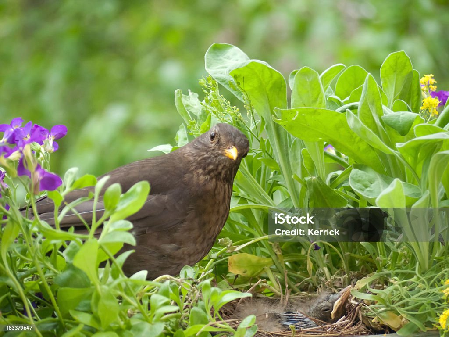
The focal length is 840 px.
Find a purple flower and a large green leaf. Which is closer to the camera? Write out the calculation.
Purple flower: pixel (40, 177), depth ≈ 51.4 cm
Large green leaf: pixel (329, 133), depth ≈ 63.4 cm
Depths: 51.4 < 63.4
Closer to the camera: purple flower
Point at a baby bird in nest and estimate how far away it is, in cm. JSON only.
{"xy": [296, 312], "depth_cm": 65.3}
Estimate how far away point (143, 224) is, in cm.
67.3
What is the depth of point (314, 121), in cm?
62.6
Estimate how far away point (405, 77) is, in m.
0.69
